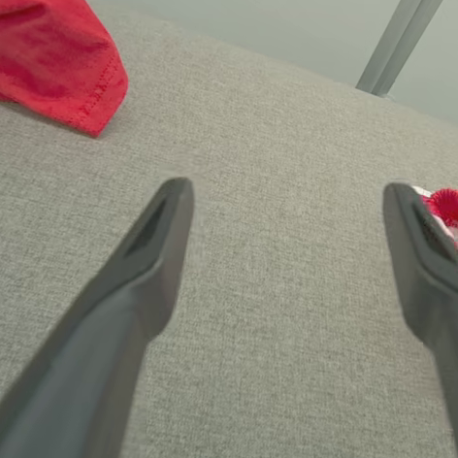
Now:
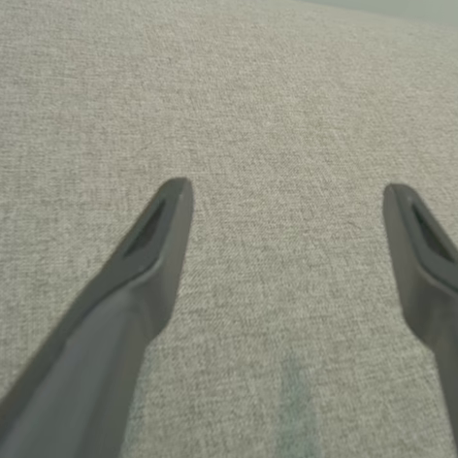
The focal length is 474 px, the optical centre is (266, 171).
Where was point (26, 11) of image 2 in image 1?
[265, 86]
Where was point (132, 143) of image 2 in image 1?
[321, 167]
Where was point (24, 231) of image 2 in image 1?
[273, 191]
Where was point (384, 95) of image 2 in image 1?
out of view
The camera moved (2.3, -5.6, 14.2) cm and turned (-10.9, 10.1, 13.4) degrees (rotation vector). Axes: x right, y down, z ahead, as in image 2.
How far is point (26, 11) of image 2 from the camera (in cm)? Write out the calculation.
Match in image 1: (265, 86)
Lens distortion: small
Without the rotation = (265, 86) rotated by (10.9, -10.1, -13.4) degrees = (146, -1)
Shift in x = 146 − 26 = 120 px
Pixels from centre = 146 − 266 = -120 px
Depth = (focal length × move right − pixels from centre × move ahead) ÷ shift = (474 × 2.3 − (-120) × 14.2) ÷ 120 = (1090.2 − (-1704)) ÷ 120 = 2794.2 ÷ 120 = 23.3 cm
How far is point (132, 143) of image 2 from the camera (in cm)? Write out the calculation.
Match in image 1: (321, 167)
Lens distortion: small
Without the rotation = (321, 167) rotated by (10.9, -10.1, -13.4) degrees = (225, 73)
Shift in x = 225 − 132 = 93 px
Pixels from centre = 225 − 266 = -41 px
Depth = (focal length × move right − pixels from centre × move ahead) ÷ shift = (474 × 2.3 − (-41) × 14.2) ÷ 93 = (1090.2 − (-582.2)) ÷ 93 = 1672.4 ÷ 93 = 18.0 cm
